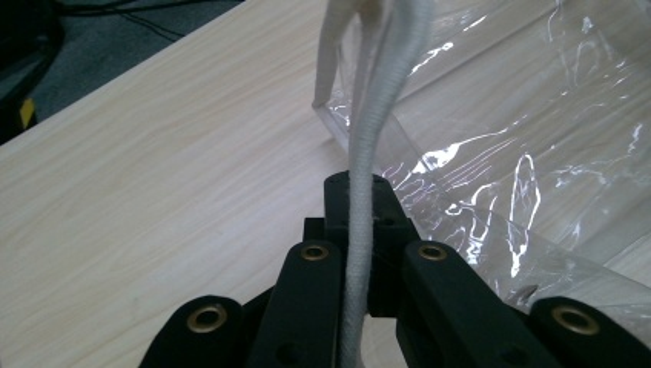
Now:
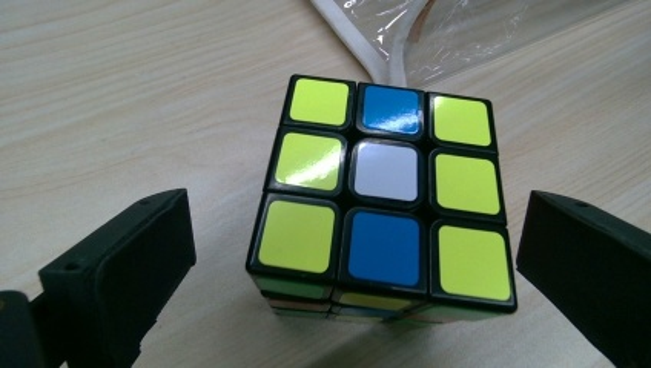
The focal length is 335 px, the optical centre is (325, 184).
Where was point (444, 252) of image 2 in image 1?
out of view
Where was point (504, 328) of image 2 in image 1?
out of view
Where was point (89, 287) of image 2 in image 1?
on the gripper
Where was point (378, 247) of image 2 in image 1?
out of view
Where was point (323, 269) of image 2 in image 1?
out of view
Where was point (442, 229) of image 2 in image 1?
out of view
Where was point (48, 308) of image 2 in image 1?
on the gripper
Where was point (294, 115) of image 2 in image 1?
out of view
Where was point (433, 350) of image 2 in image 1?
out of view
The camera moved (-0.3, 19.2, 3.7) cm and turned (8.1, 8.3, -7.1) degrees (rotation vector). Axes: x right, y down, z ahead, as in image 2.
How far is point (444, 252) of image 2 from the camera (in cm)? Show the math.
Match in image 1: out of view, so can't triangulate
Depth: about 7.0 cm
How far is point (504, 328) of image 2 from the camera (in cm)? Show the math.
Match in image 1: out of view, so can't triangulate
Depth: about 11.7 cm
